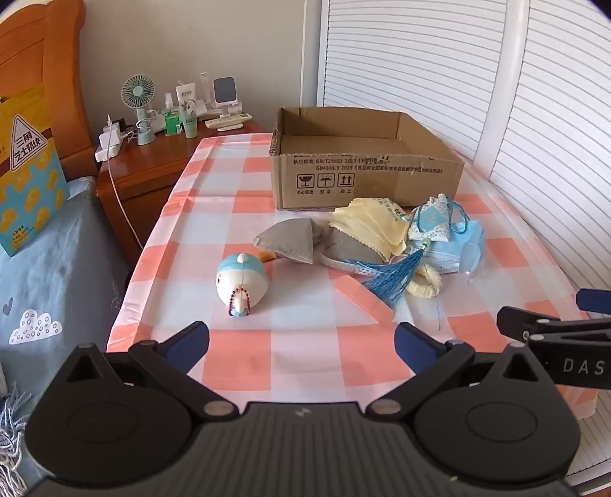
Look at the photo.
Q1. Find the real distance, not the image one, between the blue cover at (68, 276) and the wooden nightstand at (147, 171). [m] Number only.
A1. 0.303

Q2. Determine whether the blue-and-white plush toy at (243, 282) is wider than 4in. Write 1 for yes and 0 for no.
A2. 0

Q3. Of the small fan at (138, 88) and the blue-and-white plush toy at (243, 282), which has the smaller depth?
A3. blue-and-white plush toy

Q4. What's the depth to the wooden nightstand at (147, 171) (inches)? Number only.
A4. 22.1

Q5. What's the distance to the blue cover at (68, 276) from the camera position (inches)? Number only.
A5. 14.5

